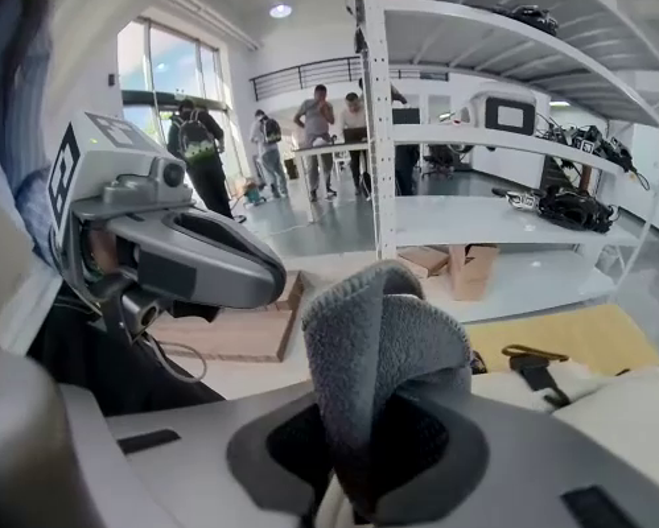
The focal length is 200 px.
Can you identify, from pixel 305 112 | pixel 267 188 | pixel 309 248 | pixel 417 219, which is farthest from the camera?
pixel 267 188

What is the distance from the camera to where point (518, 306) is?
0.830 metres

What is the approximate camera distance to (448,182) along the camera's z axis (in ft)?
11.381

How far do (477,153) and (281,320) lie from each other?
568.3 centimetres

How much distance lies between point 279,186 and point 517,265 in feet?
12.208

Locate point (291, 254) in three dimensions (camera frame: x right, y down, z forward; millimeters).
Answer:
(-310, -81, 1627)

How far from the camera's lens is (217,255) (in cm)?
9.8

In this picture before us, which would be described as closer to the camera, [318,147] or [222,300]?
[222,300]

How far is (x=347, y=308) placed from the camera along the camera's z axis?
0.219ft

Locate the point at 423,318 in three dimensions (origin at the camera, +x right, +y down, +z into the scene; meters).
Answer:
(0.039, 0.023, 0.076)

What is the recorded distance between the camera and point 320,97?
2429 mm

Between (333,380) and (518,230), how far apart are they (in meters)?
1.017

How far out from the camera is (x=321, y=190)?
3.129 m

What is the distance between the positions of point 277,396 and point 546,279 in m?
1.742

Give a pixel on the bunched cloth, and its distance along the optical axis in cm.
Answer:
(384,337), 7.4 cm

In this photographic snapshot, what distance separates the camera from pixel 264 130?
9.660 ft

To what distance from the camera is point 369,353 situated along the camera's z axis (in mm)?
64

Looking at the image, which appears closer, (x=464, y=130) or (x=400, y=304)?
(x=400, y=304)
